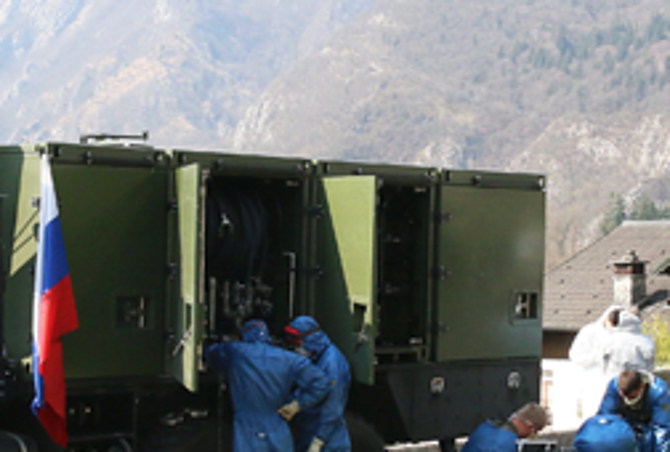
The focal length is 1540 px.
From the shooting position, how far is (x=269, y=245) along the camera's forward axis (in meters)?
11.5

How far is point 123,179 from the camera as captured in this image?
1024cm

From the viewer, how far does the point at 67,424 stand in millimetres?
10210

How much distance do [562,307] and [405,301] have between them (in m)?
39.6

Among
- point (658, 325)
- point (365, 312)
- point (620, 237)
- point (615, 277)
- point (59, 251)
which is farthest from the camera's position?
point (620, 237)

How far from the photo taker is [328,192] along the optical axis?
11.4 metres

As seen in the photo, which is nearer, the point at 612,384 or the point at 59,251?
the point at 59,251

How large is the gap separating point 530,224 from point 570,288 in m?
40.1

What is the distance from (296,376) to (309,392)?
0.15 metres

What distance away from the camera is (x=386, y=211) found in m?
12.4

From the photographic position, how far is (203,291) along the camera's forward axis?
408 inches

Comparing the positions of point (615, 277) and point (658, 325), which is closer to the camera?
point (658, 325)

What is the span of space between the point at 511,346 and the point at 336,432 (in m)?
2.56

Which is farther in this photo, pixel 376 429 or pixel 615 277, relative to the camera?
pixel 615 277

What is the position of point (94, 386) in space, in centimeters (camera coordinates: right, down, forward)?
(-161, 107, 1017)

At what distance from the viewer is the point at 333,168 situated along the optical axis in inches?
455

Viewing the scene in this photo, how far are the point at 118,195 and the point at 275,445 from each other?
6.48ft

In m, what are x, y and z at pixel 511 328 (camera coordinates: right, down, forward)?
(1.47, 0.85, 12.89)

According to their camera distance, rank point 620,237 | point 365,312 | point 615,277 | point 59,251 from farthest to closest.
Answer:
point 620,237
point 615,277
point 365,312
point 59,251

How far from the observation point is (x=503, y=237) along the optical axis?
12.8 metres

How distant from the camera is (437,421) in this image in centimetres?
1228

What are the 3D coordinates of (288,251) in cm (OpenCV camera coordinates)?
(-35, 19, 1144)

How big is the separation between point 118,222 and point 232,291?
4.73 ft
